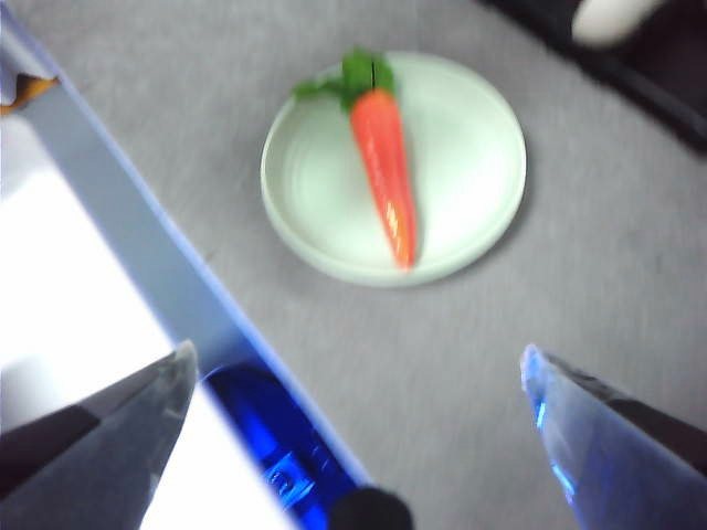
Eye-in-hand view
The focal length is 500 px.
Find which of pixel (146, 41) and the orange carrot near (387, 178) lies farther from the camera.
pixel (146, 41)
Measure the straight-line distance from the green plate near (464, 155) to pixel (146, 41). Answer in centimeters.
32.1 cm
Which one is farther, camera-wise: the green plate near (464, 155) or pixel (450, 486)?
the green plate near (464, 155)
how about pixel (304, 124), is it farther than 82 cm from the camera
no
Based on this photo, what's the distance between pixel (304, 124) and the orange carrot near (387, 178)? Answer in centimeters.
9.7 cm
